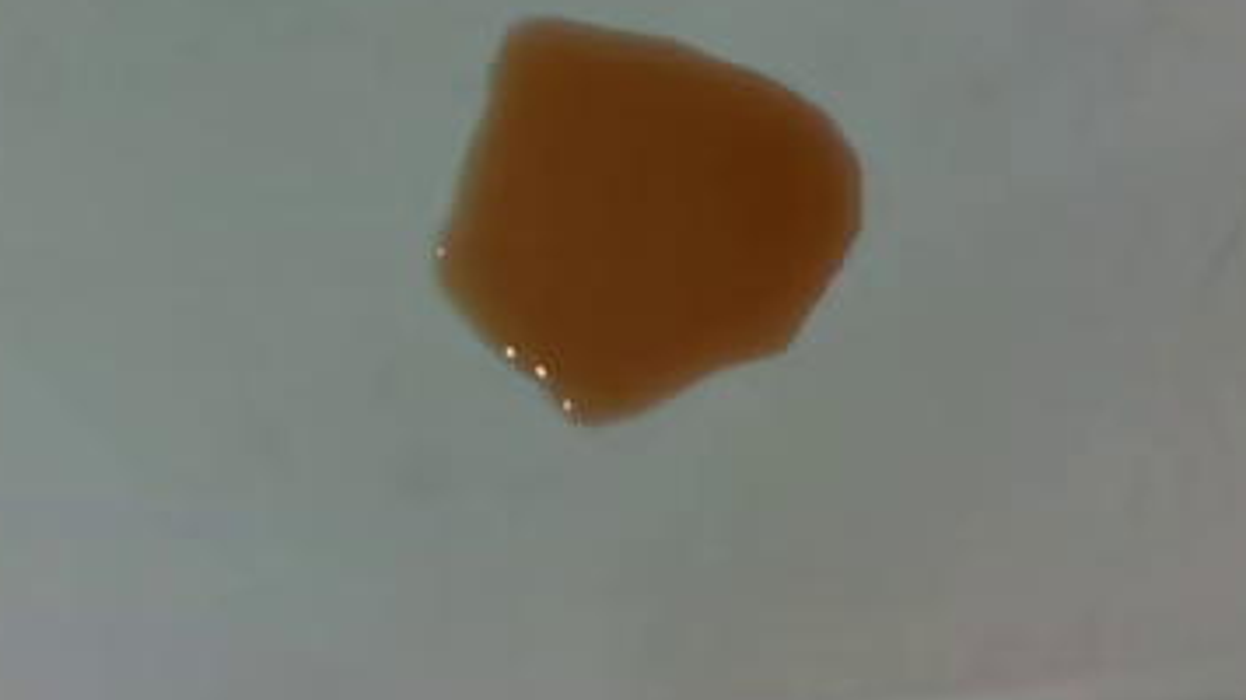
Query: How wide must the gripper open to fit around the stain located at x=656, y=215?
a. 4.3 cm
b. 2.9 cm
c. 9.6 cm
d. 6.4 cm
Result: a
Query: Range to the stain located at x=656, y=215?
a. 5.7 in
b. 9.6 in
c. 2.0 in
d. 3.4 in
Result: b
